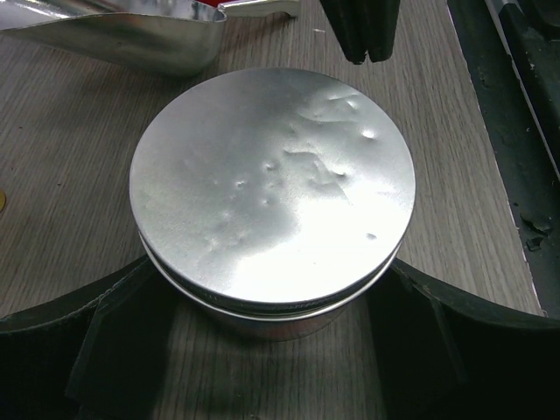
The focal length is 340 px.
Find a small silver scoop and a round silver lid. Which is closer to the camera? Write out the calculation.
Small silver scoop: pixel (168, 37), depth ≈ 17.0 cm
Round silver lid: pixel (273, 187), depth ≈ 9.4 cm
Comparison: 9.4 < 17.0
Closer: round silver lid
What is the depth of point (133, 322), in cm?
9.5
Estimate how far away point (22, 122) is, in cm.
19.5
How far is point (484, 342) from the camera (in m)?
0.06
